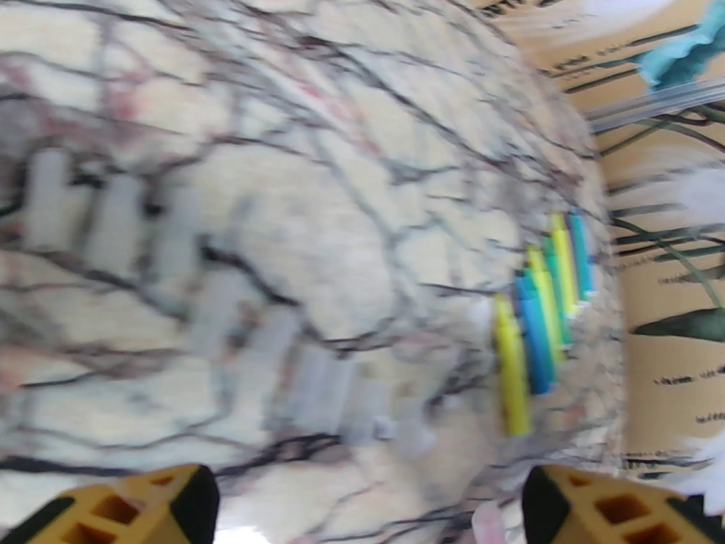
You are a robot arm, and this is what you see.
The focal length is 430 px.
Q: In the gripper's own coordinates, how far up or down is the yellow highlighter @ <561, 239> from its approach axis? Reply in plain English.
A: The TCP, moving up or down in the end effector's frame to center on the yellow highlighter @ <561, 239>, needs to go 7.8 centimeters down.
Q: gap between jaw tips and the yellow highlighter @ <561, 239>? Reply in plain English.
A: It's 42.0 centimeters.
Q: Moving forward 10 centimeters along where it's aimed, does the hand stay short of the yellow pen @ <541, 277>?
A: yes
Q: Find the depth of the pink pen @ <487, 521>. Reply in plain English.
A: Close to 17.5 centimeters.
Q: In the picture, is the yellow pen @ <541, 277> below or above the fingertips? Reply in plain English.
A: In the picture, the yellow pen @ <541, 277> is above the fingertips.
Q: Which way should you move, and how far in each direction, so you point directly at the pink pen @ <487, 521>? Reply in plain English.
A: 6.3 centimeters right and 10.1 centimeters down should do it.
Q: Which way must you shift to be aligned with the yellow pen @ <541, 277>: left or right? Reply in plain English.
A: Right!
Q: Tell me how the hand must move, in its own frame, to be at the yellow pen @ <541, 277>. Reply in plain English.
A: The hand-frame displacement from the fingertips to the yellow pen @ <541, 277> is 17.6 centimeters right, 8.9 centimeters down and 27.0 centimeters forward.
